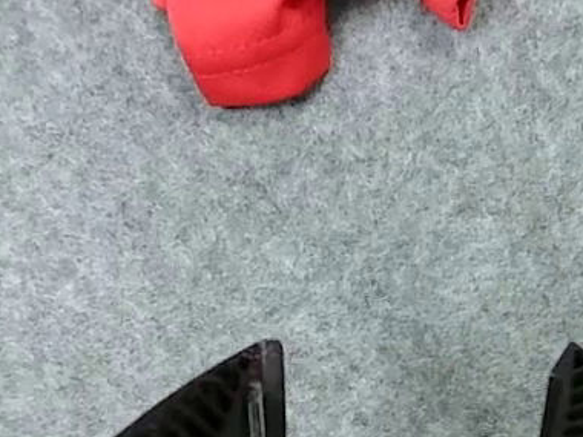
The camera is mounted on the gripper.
I want to know how far the spot at pixel (399,356) is from the camera. Round it. Spell it out.
nineteen centimetres
Find the distance between the spot at pixel (57,243) and the camera. Round it. Spell it out.
twenty centimetres
What is the distance between the camera and the spot at pixel (503,85)? Round it. Spell it out.
nineteen centimetres
Give an estimate of the distance between the spot at pixel (57,243) and the spot at pixel (399,356). Round it. Spell it out.
ten centimetres
What's the depth to the spot at pixel (223,284)? Round it. Spell it out.
nineteen centimetres
What's the distance between the spot at pixel (410,95) and the spot at pixel (223,284)? Round it. Spell it out.
seven centimetres
depth of the spot at pixel (410,95)
Round it. Spell it out.
nineteen centimetres
